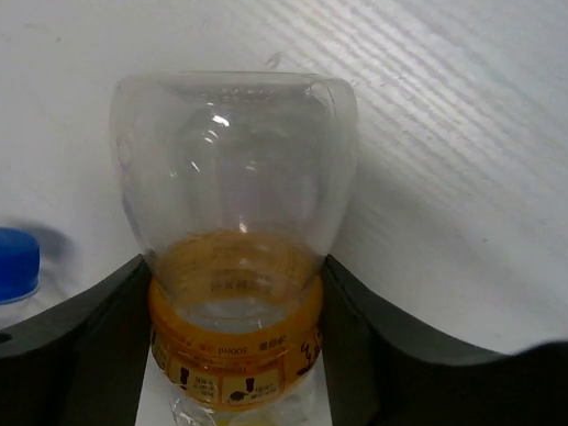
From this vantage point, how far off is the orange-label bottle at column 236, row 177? Depth: 0.156 meters.
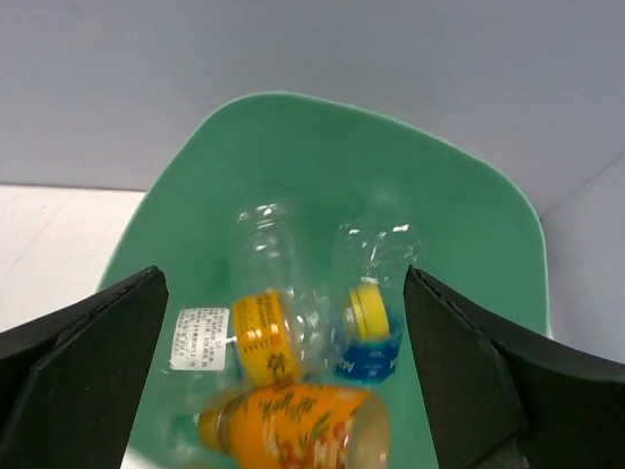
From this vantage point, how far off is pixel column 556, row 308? Depth: 0.555 meters.
